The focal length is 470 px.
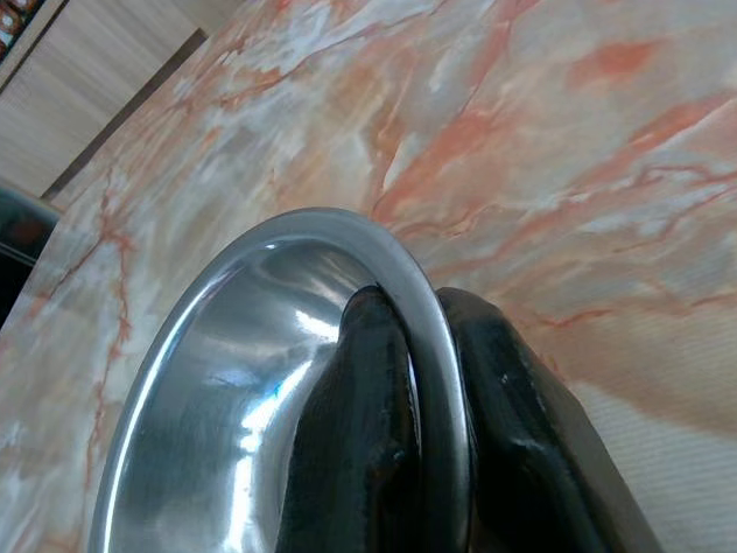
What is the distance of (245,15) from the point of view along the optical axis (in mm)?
569

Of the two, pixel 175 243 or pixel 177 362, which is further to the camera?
pixel 175 243

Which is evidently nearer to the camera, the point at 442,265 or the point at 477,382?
the point at 477,382

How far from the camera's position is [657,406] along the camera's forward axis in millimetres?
99

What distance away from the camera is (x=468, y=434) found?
0.065m

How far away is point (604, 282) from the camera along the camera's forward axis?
12.0 cm

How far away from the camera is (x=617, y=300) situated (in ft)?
0.380

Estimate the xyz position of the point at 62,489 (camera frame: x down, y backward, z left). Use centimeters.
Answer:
(11.3, -25.0, 16.3)

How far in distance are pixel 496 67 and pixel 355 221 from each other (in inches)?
5.11

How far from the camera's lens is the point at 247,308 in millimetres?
148

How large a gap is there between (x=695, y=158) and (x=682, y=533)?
0.091m

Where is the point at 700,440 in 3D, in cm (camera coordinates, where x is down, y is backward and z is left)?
(3.2, -9.2, -6.4)

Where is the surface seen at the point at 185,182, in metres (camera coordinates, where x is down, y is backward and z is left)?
(-0.076, -0.380, 0.148)

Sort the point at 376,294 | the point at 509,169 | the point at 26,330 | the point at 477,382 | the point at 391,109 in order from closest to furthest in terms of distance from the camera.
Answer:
1. the point at 477,382
2. the point at 376,294
3. the point at 509,169
4. the point at 391,109
5. the point at 26,330

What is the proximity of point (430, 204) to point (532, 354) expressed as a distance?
0.109 meters

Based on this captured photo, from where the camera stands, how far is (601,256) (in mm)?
125

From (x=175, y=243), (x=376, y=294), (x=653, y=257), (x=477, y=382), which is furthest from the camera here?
(x=175, y=243)

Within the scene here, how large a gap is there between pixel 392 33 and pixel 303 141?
8.3 cm

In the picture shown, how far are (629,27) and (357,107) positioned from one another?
136 mm

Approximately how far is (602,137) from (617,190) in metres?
0.023

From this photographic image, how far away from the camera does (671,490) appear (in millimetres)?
90

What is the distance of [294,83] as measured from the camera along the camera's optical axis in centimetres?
33.8
